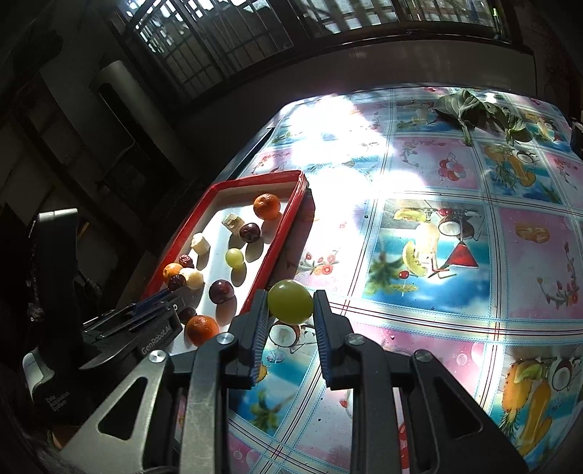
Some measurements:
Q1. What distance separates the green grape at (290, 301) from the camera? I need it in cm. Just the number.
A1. 11.4

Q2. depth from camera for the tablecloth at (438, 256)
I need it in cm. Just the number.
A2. 17.8

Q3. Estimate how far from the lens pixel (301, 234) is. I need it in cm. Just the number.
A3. 27.1

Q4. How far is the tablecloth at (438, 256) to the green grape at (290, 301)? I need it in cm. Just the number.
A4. 15.3

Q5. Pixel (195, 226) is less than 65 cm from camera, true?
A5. yes

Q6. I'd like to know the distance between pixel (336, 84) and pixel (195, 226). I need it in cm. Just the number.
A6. 114.2

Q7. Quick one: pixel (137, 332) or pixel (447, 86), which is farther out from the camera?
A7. pixel (447, 86)

